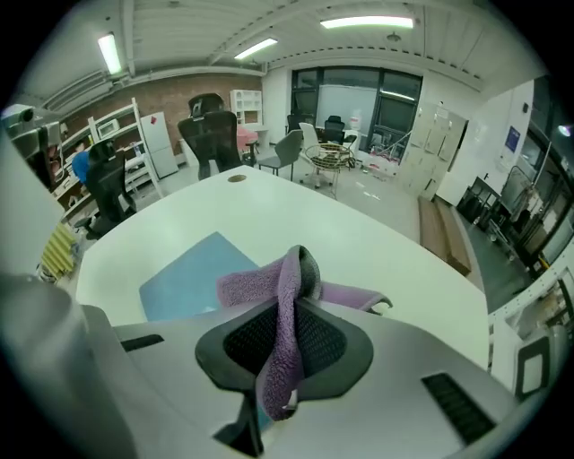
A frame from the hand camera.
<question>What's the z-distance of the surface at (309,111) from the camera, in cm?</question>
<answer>I'd estimate 315.8 cm.</answer>
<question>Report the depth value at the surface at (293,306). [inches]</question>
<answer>3.8 in from the camera.</answer>
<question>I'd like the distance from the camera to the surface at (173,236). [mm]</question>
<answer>Approximately 211 mm.</answer>
